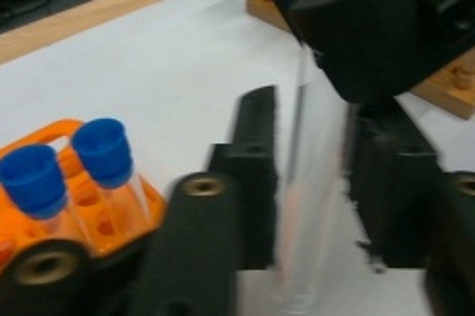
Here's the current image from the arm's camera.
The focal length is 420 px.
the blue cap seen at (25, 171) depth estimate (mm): 117
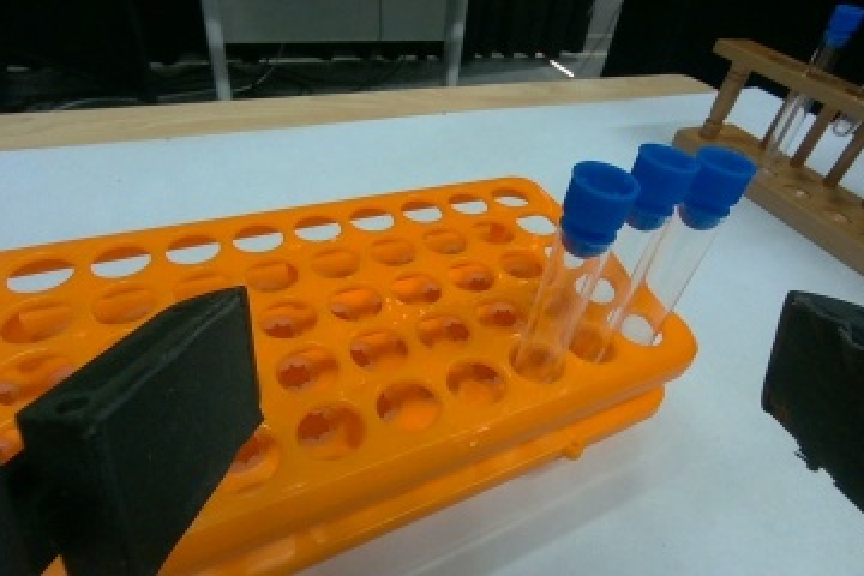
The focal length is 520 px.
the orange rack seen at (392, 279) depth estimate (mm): 188
